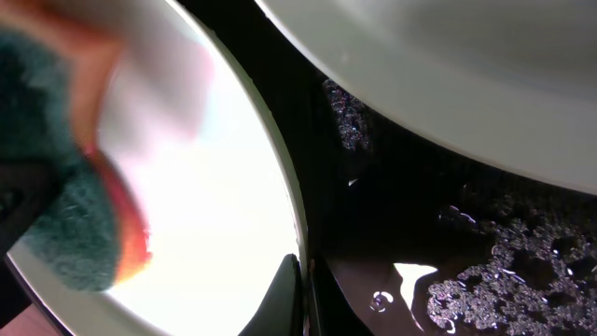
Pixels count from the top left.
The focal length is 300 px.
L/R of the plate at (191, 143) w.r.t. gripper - Left.
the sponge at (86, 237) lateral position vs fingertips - Left 9.6 centimetres.
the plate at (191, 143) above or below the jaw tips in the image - Above.
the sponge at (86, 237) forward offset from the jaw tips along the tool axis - 3.9 centimetres.
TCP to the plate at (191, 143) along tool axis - 2.8 centimetres.
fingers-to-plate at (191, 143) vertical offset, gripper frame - Up 3.4 centimetres.
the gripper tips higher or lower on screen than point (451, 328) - Higher.
